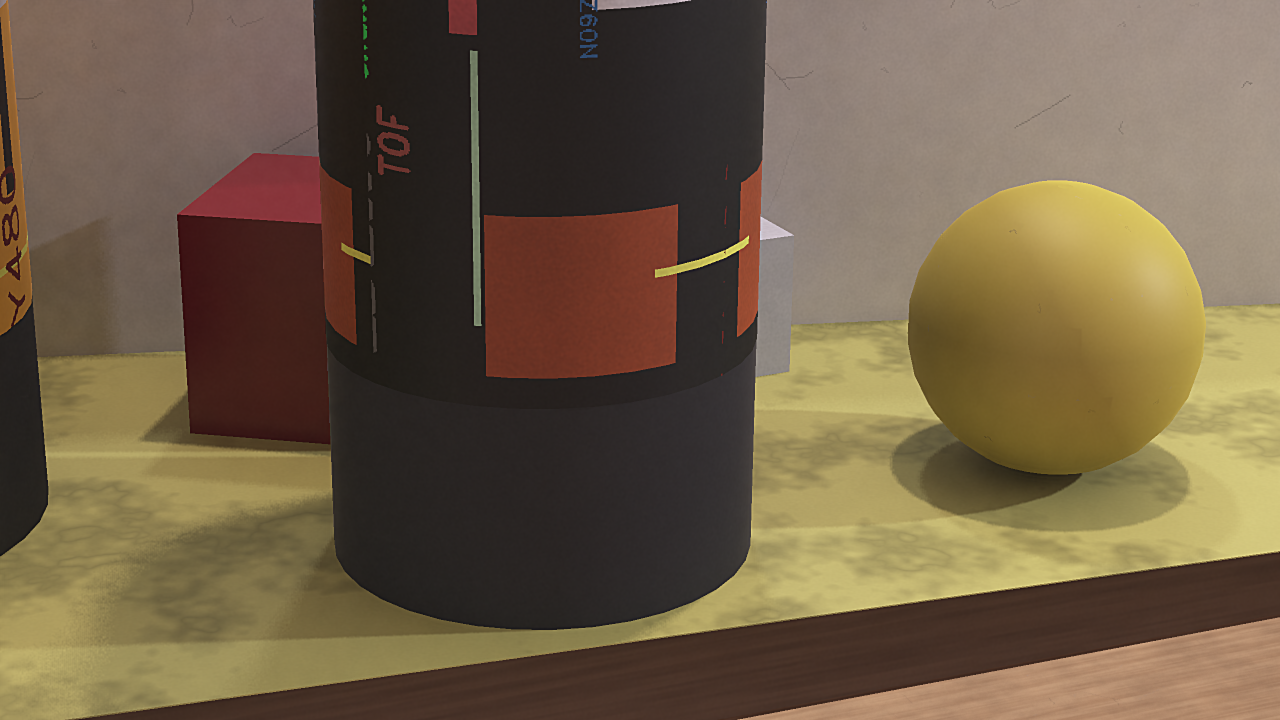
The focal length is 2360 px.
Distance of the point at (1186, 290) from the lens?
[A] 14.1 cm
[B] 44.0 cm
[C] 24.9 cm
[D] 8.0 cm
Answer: [B] 44.0 cm
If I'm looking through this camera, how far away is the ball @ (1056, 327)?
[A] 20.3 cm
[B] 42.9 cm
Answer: [B] 42.9 cm
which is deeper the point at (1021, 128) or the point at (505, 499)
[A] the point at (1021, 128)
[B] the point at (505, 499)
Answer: [A] the point at (1021, 128)
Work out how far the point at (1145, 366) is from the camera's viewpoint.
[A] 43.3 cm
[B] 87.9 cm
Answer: [A] 43.3 cm
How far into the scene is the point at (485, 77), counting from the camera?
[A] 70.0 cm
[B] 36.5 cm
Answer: [B] 36.5 cm
